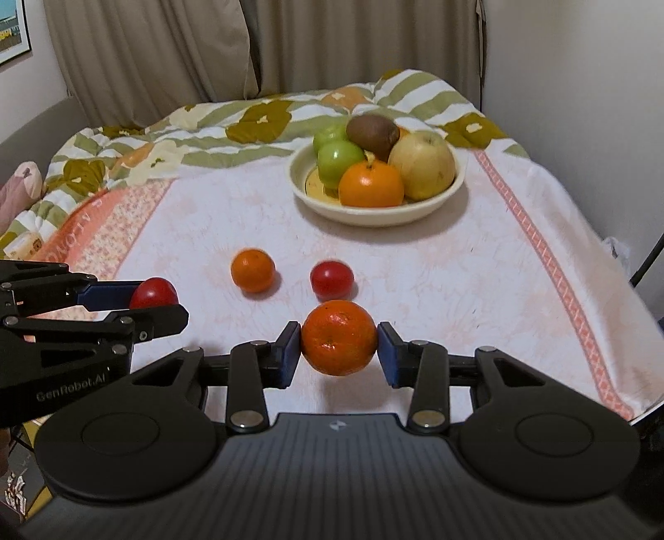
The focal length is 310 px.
- Compare the depth of point (84, 180) and point (269, 250); which is closer to the camera? Tell me briefly.
- Between point (269, 250) and point (84, 180), the nearer to the camera turns out to be point (269, 250).
- Compare the depth of point (171, 25) and point (395, 264); which is closer to the camera? Tell me briefly.
- Between point (395, 264) and point (171, 25), the nearer to the camera turns out to be point (395, 264).
- Compare the depth of point (390, 256) and point (132, 62); which is closer to the camera? Tell me briefly.
- Between point (132, 62) and point (390, 256), the nearer to the camera turns out to be point (390, 256).
- What distance separates point (111, 345) from the camera? Tell me briefly.
- From the viewpoint of this photo, point (111, 345) is 10.2 cm away.
- Between point (111, 345) and point (395, 264), how far is it? Tell me briefly.
- Taking depth into account, point (395, 264) and point (111, 345) are 22.0 cm apart.
- need distance point (269, 250) to point (84, 180)
Tell me briefly.
- The Euclidean distance from point (269, 250) to point (84, 180) measures 111.4 cm.
